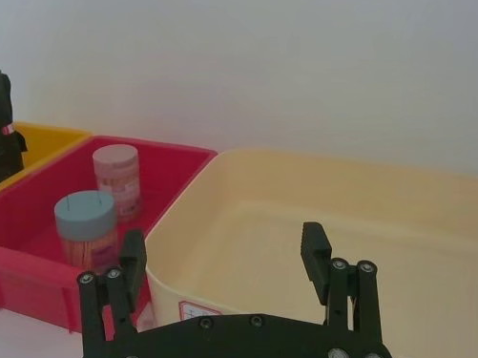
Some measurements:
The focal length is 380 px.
What's the real length of the pink-lidded jar at (116, 161), longest dimension?
A) 134 millimetres
B) 88 millimetres
C) 58 millimetres
Answer: B
How wide is the pink-lidded jar at (116, 161) from the gripper's point of view?
A) 12 millimetres
B) 87 millimetres
C) 45 millimetres
D) 23 millimetres
Answer: C
Say the depth of the pink-lidded jar at (116, 161).
A) 180 millimetres
B) 395 millimetres
Answer: B
